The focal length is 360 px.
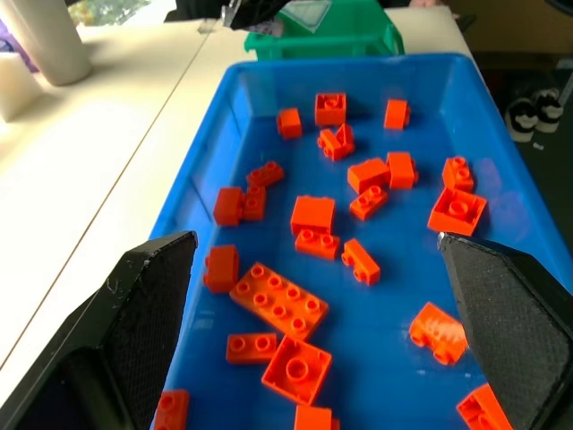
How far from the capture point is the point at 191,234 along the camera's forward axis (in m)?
0.095

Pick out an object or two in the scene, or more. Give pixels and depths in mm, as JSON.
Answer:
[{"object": "green bin", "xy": [358, 40], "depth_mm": 331}]

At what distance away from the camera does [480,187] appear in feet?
0.844

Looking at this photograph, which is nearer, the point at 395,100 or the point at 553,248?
the point at 553,248

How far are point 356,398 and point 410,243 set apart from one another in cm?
11.1

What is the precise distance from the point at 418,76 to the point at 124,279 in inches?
13.71

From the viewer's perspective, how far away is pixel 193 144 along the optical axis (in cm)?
26.5

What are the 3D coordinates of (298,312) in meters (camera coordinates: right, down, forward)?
(0.008, 0.057, 0.214)

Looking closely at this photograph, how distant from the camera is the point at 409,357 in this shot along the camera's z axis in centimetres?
19.9

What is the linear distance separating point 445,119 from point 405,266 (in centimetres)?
17.9

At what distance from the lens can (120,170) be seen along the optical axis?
345 millimetres

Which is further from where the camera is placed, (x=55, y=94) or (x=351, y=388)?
(x=55, y=94)

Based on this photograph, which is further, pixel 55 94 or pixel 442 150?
pixel 55 94

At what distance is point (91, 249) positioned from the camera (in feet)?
0.918

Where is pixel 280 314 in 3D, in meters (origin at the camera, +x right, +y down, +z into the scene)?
(-0.003, 0.058, 0.212)

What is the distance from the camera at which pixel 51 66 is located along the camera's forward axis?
0.475m

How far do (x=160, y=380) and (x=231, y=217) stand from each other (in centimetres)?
20.0

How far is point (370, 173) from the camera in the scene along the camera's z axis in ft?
0.917
